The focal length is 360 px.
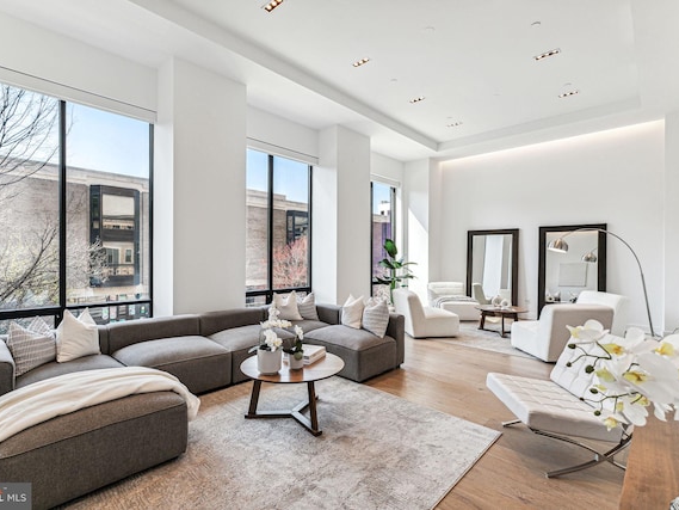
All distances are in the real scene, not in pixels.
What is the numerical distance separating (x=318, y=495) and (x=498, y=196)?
717 centimetres

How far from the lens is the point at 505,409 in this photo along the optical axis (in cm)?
321

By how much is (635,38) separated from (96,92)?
18.3 ft

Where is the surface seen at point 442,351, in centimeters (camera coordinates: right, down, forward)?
(143, 135, 510)

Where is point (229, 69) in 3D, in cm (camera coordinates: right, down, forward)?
(-132, -223, 433)

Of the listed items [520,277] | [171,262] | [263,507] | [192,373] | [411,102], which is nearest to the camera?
[263,507]

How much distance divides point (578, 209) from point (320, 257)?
4.83m

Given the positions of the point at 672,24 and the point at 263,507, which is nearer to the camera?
the point at 263,507

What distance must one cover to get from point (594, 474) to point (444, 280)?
625cm

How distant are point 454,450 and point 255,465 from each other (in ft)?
4.42

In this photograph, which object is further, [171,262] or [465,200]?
[465,200]

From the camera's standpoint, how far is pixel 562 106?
5.84 metres

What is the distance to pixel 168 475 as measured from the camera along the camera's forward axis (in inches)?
85.9

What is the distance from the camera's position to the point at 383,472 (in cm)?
227

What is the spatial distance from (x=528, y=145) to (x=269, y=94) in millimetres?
5189

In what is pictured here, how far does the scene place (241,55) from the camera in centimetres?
400

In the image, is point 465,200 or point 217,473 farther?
point 465,200

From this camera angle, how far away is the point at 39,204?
3666mm

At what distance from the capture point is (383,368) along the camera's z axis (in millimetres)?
4065

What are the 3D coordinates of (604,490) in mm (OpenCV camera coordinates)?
(1546, 1373, 2160)

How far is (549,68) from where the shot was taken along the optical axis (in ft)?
15.2

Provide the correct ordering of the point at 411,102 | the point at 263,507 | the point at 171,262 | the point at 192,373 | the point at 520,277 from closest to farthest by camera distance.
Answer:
the point at 263,507
the point at 192,373
the point at 171,262
the point at 411,102
the point at 520,277

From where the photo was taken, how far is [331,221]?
20.4ft
